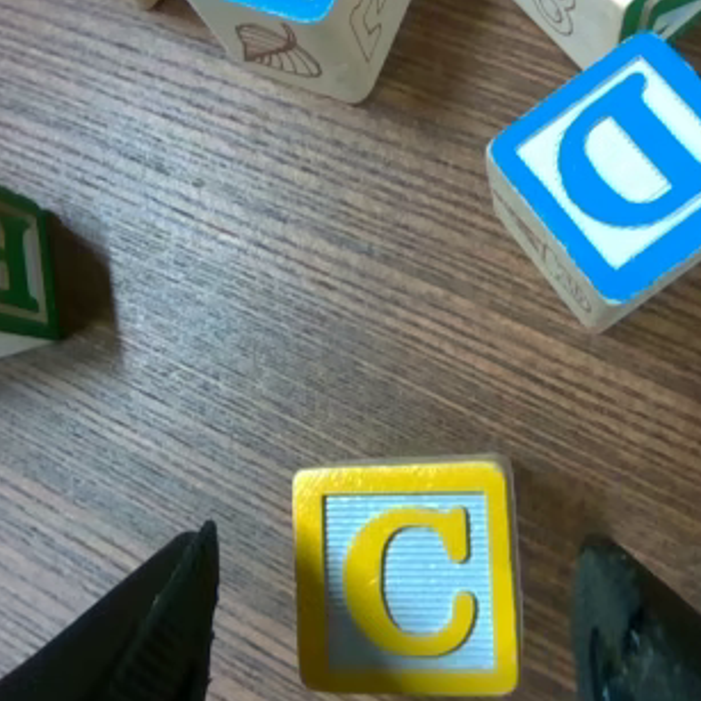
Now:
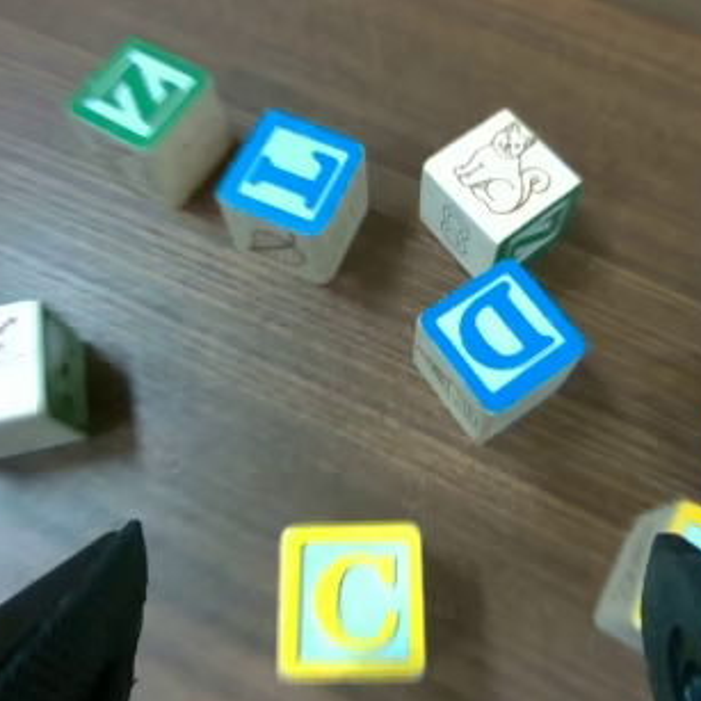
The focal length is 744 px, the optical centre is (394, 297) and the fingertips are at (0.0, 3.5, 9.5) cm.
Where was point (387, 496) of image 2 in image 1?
[458, 411]
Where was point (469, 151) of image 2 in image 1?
out of view
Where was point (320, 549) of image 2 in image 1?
[351, 501]
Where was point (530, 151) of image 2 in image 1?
out of view
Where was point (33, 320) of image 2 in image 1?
out of view
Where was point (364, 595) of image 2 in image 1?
[421, 571]
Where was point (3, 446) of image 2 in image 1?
out of view
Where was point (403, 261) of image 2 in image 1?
[476, 57]
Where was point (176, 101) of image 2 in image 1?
out of view
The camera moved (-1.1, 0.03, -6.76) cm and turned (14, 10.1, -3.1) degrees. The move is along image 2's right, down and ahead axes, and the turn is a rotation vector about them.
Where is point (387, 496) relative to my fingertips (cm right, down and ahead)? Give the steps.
Same point in image 1: (458, 411)
Lens distortion: small
Corrected for the turn = (458, 411) rotated by (-14, -10.1, 3.1) degrees = (314, 609)
Disparity in y = 609 − 496 = 113 px
Pixels from centre = 609 − 297 = 312 px
Depth = (focal length × move down − pixels from centre × move ahead) / disparity = (744 × 0.03 − 312 × (-6.76)) / 113 = (22.32 − (-2109.12)) / 113 = 2131.44 / 113 = 18.9 cm
Right of the camera = (x − centre x) × depth / focal length = (387 − 394) × 18.9 / 744 = -0.2 cm
Down from the camera = (y − centre y) × depth / focal length = (496 − 297) × 18.9 / 744 = 5.1 cm
From the fingertips = (right, down, depth) − fingertips = (-0.2, 5.1, 18.9) − (0.0, 3.5, 9.5) = (-0.2, 1.6, 9.4) cm
Between the fingers? no
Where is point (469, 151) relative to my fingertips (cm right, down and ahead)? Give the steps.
Same point in image 1: out of view, so can't triangulate
Depth by eye ≈ 19.4 cm
Right of the camera = (x − centre x) × depth / focal length = (469 − 394) × 19.4 / 744 = 2.0 cm
Down from the camera = (y − centre y) × depth / focal length = (151 − 297) × 19.4 / 744 = -3.8 cm
From the fingertips = (right, down, depth) − fingertips = (2.0, -3.8, 19.4) − (0.0, 3.5, 9.5) = (2.0, -7.3, 9.9) cm
Between the fingers? no
